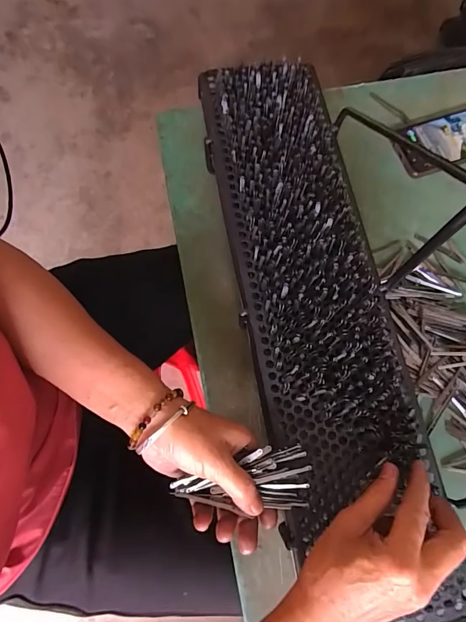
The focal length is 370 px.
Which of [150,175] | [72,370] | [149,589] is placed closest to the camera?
[72,370]

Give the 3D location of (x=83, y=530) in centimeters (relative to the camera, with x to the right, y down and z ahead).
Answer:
(-16.1, 23.9, 39.6)

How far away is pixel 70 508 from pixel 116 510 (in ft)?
0.160

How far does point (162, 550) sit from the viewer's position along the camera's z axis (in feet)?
1.325

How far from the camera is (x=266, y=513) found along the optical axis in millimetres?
296

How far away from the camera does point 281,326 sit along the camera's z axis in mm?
361

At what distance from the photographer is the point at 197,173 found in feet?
1.625

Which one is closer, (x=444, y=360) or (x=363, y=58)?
(x=444, y=360)

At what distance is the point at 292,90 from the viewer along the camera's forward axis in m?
0.431

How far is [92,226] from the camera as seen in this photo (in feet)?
3.983

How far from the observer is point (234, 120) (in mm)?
426

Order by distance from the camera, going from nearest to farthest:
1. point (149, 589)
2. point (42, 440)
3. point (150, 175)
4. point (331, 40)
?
point (42, 440) < point (149, 589) < point (150, 175) < point (331, 40)

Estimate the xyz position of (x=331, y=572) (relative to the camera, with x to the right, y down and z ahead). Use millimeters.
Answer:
(67, 177, 238)

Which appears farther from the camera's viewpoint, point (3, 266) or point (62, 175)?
point (62, 175)

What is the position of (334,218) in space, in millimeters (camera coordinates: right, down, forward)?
(106, -95, 383)

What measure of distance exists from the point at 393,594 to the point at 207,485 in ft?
0.484

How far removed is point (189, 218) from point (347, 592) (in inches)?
16.28

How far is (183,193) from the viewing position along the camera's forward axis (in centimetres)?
49.0

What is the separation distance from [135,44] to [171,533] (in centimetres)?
165.6

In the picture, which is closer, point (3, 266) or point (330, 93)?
point (3, 266)

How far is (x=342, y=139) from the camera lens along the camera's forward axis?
1.698 feet

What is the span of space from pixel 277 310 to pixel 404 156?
310 millimetres

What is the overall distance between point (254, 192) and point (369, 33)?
4.572 ft
